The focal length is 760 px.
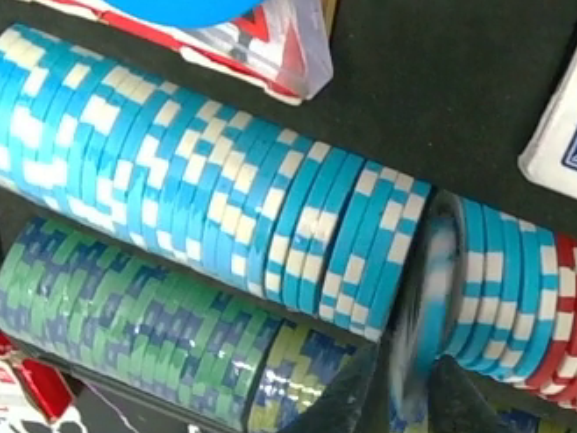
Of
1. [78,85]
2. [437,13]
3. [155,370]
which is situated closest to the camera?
[437,13]

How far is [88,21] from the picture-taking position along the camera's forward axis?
15.9cm

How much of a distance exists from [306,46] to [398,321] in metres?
0.057

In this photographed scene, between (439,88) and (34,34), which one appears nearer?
(439,88)

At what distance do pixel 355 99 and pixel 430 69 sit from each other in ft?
0.054

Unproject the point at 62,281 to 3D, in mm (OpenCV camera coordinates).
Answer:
(-53, 16, 193)

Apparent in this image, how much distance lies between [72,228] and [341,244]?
8.1 centimetres

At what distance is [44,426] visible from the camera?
36.7cm

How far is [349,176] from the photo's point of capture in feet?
0.484

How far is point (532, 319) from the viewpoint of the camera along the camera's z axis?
13.9 cm

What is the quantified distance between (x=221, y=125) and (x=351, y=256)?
3.7 centimetres

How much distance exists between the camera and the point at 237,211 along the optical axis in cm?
15.0

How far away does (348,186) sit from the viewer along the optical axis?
0.147m

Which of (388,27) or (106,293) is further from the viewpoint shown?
(106,293)

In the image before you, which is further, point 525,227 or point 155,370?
point 155,370

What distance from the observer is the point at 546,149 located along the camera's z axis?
0.126 metres

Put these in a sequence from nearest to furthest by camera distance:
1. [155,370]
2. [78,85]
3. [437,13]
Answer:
[437,13], [78,85], [155,370]

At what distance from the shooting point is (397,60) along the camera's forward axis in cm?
13.5

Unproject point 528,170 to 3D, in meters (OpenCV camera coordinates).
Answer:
(0.042, -0.008, 0.130)

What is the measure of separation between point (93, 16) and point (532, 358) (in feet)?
0.341

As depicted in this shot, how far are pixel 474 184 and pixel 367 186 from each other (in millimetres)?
21

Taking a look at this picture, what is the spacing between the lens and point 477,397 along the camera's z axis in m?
0.106

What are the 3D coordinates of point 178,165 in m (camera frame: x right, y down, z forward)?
(-0.020, -0.010, 0.153)
